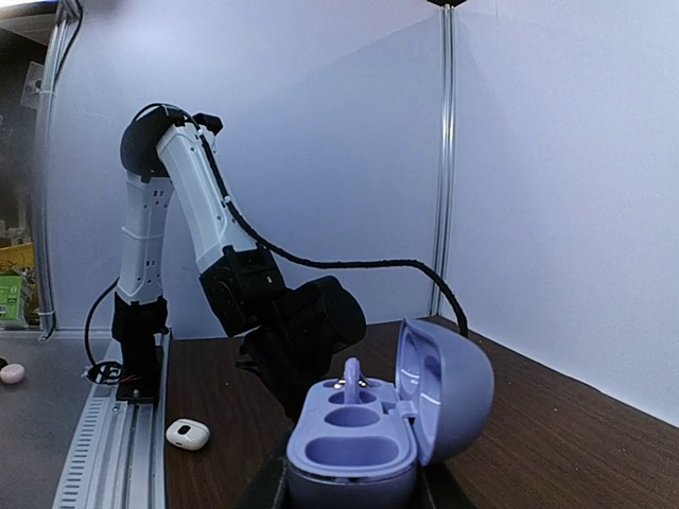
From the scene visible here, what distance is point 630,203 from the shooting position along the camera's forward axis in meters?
0.507

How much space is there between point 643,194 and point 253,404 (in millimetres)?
749

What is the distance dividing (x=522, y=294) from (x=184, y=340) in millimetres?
754

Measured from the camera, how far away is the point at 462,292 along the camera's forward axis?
0.949m

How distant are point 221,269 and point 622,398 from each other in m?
0.707

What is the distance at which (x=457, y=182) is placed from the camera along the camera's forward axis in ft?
3.140

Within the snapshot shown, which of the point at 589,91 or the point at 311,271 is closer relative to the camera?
the point at 589,91

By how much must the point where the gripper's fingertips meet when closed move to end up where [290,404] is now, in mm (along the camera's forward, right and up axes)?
(243, -56, -98)

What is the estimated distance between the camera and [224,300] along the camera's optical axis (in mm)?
336

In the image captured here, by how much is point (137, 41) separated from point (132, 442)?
76.6cm

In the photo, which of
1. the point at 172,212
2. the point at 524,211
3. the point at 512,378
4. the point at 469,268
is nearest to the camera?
the point at 512,378

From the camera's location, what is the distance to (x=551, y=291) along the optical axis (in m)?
0.679

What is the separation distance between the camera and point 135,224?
1.465 ft

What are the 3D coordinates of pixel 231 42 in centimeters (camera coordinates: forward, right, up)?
(69.2, -25.4, 47.3)

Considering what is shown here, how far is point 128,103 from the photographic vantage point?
62.7 cm

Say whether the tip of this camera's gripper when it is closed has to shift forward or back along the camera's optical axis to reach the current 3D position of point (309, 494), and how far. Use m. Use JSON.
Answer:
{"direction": "back", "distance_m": 0.037}

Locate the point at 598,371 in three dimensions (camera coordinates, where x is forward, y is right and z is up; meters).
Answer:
(0.552, 0.495, -0.232)

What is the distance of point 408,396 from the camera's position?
9.2 cm

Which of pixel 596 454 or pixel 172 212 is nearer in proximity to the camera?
pixel 596 454

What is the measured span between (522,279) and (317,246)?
0.489 meters

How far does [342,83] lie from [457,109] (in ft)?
1.147

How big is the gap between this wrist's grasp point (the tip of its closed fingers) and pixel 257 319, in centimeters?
26.3

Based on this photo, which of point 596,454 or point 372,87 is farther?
point 372,87

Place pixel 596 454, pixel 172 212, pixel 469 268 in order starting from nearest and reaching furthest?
pixel 596 454 < pixel 172 212 < pixel 469 268

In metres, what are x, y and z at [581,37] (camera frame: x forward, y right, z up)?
(0.542, 0.495, 0.447)

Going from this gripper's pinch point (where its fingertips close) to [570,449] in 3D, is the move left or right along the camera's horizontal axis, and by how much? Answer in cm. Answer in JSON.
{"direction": "right", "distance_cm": 31.1}

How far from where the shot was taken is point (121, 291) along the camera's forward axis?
0.472 m
